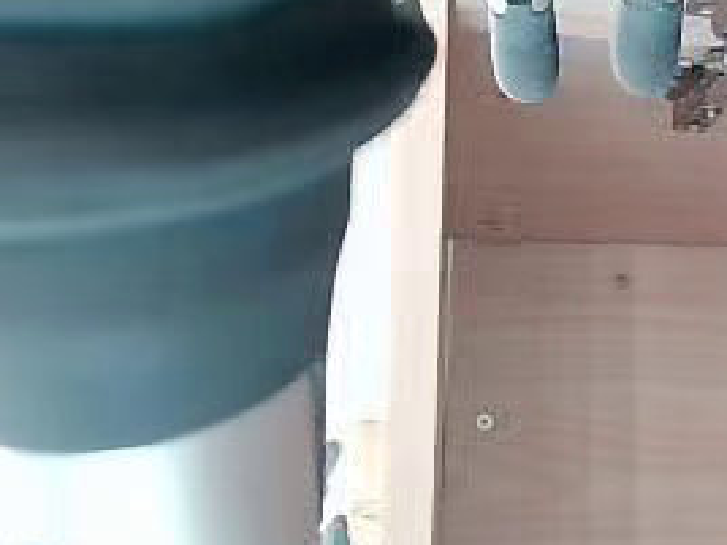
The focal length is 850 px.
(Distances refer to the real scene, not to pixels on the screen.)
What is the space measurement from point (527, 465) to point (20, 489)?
1.438ft

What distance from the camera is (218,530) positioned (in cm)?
8.8

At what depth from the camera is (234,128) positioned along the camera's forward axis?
0.063 meters

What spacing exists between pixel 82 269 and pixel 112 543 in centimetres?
3.3

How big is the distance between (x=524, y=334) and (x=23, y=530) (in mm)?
437

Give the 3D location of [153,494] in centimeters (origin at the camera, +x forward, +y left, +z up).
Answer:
(8.4, 2.0, -2.1)

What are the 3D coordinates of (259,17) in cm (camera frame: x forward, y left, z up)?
(6.3, 0.7, 1.8)

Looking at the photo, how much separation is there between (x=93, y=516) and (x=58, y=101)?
0.044 m

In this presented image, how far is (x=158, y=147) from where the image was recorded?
0.061 metres

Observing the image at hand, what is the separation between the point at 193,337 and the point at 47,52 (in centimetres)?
2.6

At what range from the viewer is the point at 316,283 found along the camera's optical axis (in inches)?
3.17

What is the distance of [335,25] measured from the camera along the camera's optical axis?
67 millimetres

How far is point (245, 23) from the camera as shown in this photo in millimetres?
62

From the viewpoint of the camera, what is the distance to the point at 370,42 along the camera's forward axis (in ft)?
0.228

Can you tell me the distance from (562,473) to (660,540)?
71 millimetres

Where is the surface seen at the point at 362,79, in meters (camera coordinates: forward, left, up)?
(0.069, 0.000, 0.015)

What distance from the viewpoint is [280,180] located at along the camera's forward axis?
0.211ft

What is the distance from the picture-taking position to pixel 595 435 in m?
0.498
